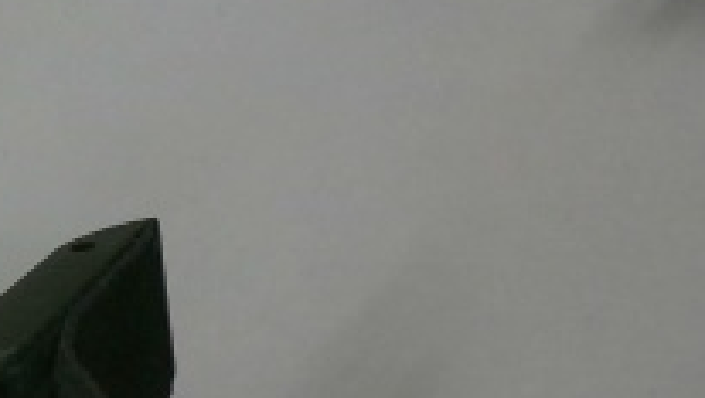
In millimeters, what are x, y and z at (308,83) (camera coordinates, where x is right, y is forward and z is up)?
(-14, 243, 37)

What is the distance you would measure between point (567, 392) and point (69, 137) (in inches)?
6.15

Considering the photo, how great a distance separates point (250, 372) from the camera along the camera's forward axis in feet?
0.585

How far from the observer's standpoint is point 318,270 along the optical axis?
0.198 m

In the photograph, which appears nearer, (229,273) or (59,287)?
(59,287)

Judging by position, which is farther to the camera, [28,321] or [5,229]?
[5,229]

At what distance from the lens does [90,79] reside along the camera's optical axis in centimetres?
23.5

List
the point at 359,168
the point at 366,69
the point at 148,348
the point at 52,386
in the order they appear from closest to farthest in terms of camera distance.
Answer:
the point at 52,386 → the point at 148,348 → the point at 359,168 → the point at 366,69

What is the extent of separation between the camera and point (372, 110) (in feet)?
0.782

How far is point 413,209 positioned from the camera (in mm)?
215

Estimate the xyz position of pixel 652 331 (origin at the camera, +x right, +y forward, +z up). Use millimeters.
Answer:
(82, 196, -36)

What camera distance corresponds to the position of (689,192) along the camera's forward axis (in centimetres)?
23.0

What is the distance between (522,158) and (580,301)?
0.053m

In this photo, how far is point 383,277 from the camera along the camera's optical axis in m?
0.199

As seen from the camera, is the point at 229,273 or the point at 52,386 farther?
the point at 229,273

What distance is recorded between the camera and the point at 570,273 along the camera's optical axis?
8.08 inches

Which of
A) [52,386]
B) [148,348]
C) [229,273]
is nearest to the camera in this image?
[52,386]

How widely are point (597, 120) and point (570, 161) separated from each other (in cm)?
2.4

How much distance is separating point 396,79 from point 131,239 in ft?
0.551

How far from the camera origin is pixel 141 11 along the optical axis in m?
0.257

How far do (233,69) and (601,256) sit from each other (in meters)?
0.129

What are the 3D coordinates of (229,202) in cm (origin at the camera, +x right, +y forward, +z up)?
(-3.4, 21.0, -0.1)

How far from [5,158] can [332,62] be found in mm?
104
